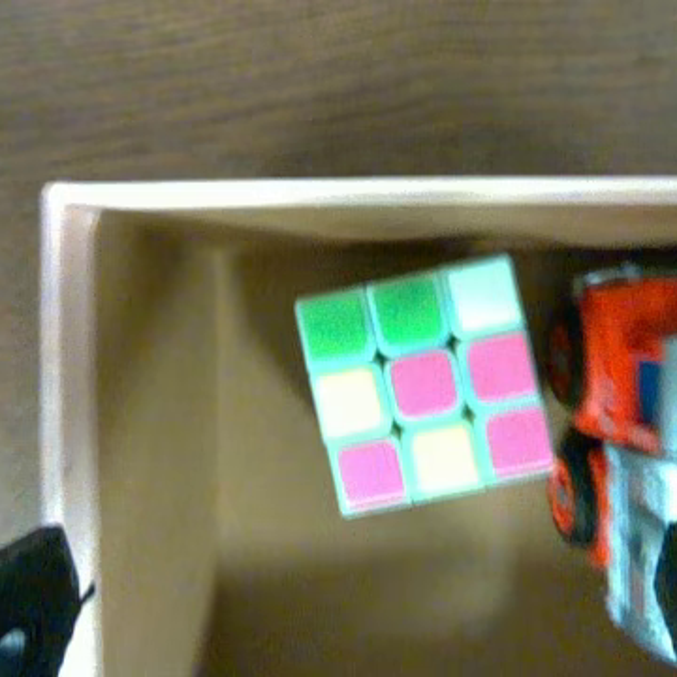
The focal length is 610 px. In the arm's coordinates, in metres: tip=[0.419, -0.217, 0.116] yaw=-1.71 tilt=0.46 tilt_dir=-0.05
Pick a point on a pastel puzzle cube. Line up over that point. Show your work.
Pastel puzzle cube: pixel (416, 348)
Spot straight below the gripper: (383, 471)
Offset right in the image ≈ 0.009 m
Offset up in the image ≈ 0.033 m
Image right, in the arm's axes = (cos(yaw), sin(yaw)) = (cos(-1.71), sin(-1.71)) = (-0.139, -0.990)
Image up, in the arm's axes = (-sin(yaw), cos(yaw)) = (0.990, -0.139)
Move = offset right * image right + offset up * image up = 0.009 * (-0.139, -0.990) + 0.033 * (0.990, -0.139) = (0.031, -0.013) m
New position = tip + move = (0.419, -0.217) + (0.031, -0.013) = (0.450, -0.230) m
Length of the move = sqrt(0.031^2 + (-0.013)^2) = 0.034 m
Lined up already (within 0.02 m)? 0.034 >= 0.02, so no
